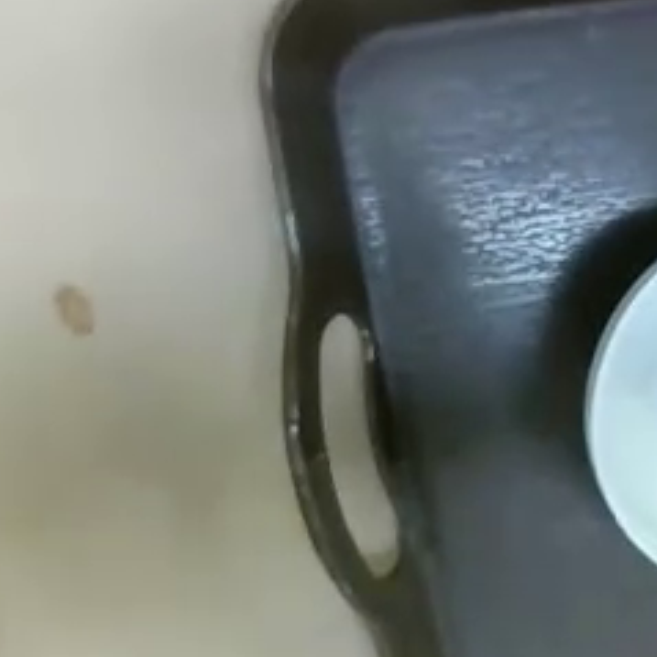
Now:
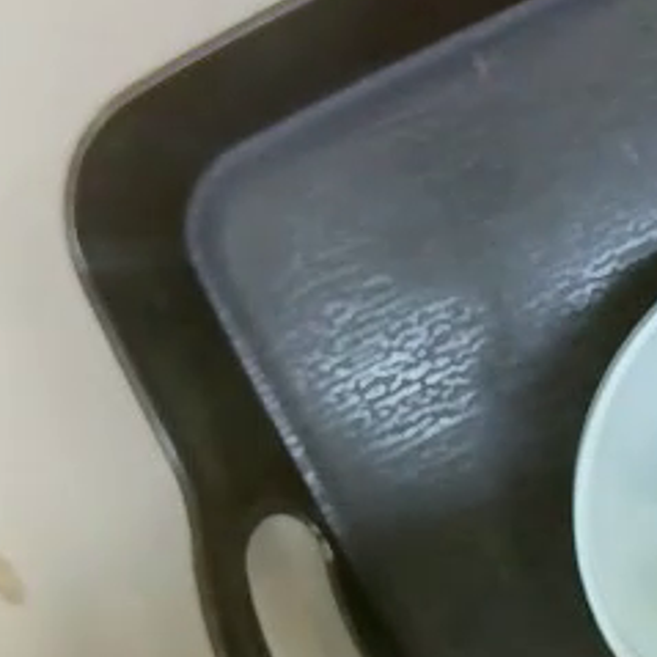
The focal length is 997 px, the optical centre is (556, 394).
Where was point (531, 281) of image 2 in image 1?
[581, 198]
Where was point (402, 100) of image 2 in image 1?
[530, 35]
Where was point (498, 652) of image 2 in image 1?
[469, 475]
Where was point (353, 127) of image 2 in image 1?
[489, 43]
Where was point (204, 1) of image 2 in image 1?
out of view
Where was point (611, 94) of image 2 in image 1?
out of view
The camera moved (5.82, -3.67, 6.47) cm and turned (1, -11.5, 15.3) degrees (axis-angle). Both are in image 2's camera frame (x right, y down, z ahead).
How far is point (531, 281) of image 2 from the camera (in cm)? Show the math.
Same point in image 1: (581, 198)
Lens distortion: small
With the camera's turn undone = (581, 198) rotated by (-1, 11.5, -15.3) degrees = (730, 186)
Shift in x = 730 - 531 = 199 px
Pixels from centre = 730 - 556 = 174 px
Depth = (focal length * move right - pixels from centre * move ahead) / shift = (997 * 5.82 - 174 * 6.47) / 199 = (5802.54 - 1125.78) / 199 = 4676.76 / 199 = 23.5 cm
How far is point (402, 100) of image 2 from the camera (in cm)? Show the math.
Same point in image 1: (530, 35)
Lens distortion: too large to triangulate
Depth by eye ~ 22.6 cm
